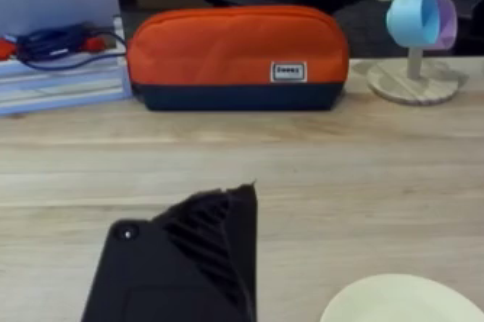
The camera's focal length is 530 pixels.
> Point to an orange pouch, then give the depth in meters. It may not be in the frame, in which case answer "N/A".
(238, 57), 0.541 m
